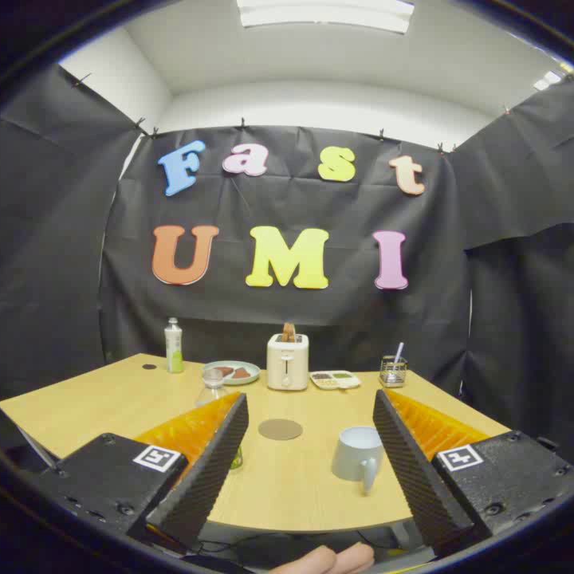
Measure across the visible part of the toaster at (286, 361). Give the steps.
Physical size ≈ 12.2 cm
Edge pixels: (267, 361), (307, 361)
Size in the image = 307 - 267 = 40 px
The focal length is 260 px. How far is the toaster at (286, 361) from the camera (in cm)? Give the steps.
Depth = focal length * physical size / size in the image = 260 * 12.2 / 40 = 79.3 cm
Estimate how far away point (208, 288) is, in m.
1.04
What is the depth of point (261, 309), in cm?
105.5
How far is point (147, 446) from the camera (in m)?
0.06
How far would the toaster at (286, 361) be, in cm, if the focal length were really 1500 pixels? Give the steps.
Depth = focal length * physical size / size in the image = 1500 * 12.2 / 40 = 457.5 cm
